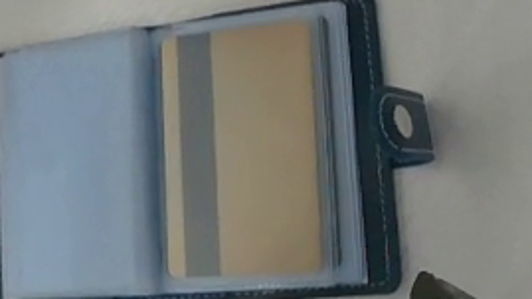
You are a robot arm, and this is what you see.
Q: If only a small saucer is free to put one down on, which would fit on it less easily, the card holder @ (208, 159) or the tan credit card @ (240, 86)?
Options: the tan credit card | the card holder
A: the card holder
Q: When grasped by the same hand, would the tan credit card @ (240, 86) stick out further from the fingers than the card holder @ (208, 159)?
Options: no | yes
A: no
